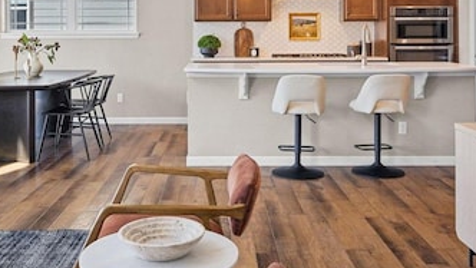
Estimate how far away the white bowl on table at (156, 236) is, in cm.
158.6
